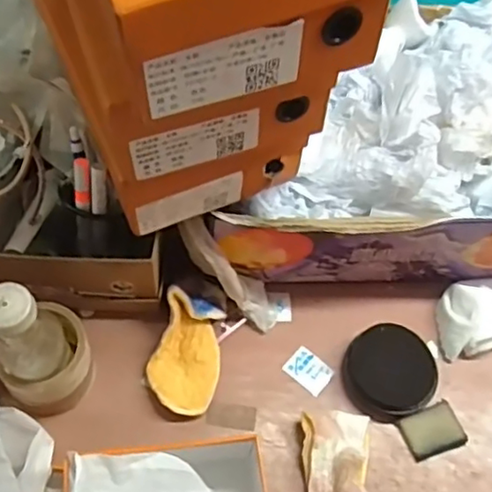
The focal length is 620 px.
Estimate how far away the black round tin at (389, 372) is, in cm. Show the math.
Edge pixels: (389, 322), (389, 422)
Real size ~ 10.4 cm
Apparent size = 422 - 322 = 100 px
Depth = focal length * real size / apparent size = 620 * 10.4 / 100 = 64.5 cm
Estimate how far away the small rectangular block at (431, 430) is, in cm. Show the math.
Edge pixels: (406, 445), (458, 420)
Real size ~ 5.9 cm
Apparent size = sqrt((458 - 406)**2 + (445 - 420)**2) = 58 px
Depth = focal length * real size / apparent size = 620 * 5.9 / 58 = 63.1 cm
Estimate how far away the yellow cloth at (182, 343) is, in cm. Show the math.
Edge pixels: (189, 296), (159, 402)
Real size ~ 11.4 cm
Apparent size = sqrt((189 - 159)**2 + (402 - 296)**2) = 110 px
Depth = focal length * real size / apparent size = 620 * 11.4 / 110 = 64.3 cm
